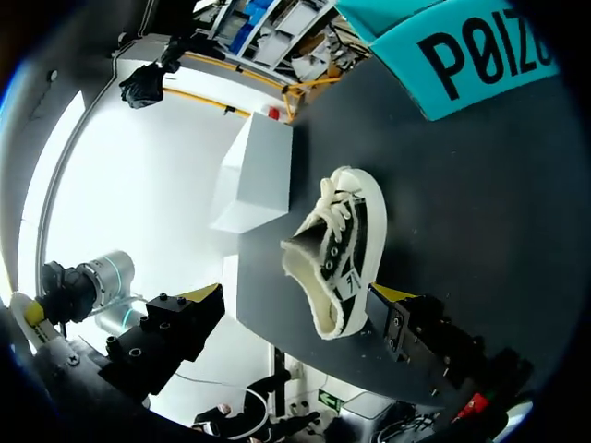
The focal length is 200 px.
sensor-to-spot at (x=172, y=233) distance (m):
1.33
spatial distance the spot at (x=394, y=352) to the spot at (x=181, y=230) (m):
1.63
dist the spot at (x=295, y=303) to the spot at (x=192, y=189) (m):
1.45
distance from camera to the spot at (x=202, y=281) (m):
1.39
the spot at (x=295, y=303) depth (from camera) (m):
0.40
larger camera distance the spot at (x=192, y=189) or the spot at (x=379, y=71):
spot at (x=192, y=189)
